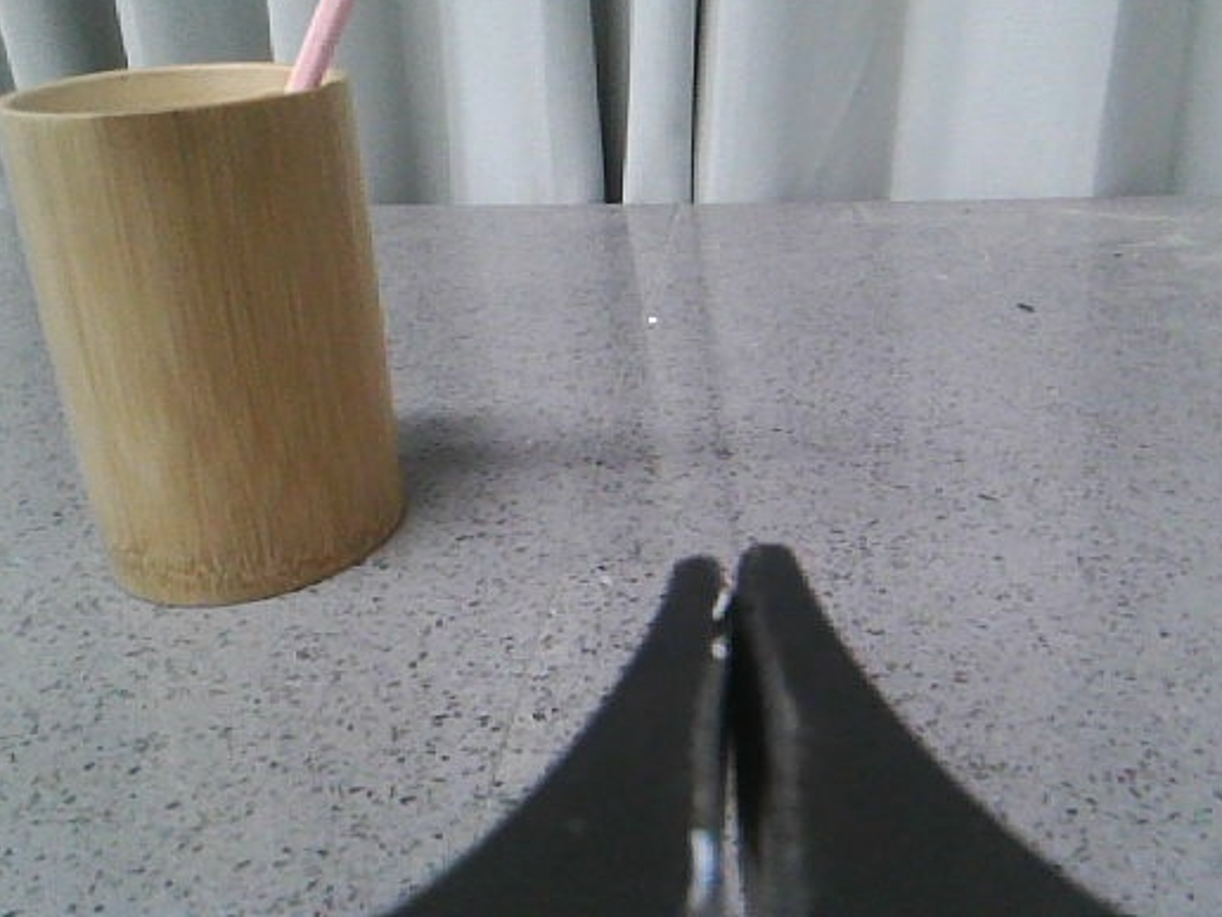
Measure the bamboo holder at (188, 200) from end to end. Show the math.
Physical size ~ 14.8 cm
Edges: (165, 70), (249, 599)
Size in the image = sqrt((249 - 165)**2 + (599 - 70)**2) = 536 px
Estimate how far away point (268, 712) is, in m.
0.265
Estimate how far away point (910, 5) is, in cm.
68.1
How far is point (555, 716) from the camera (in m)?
0.262
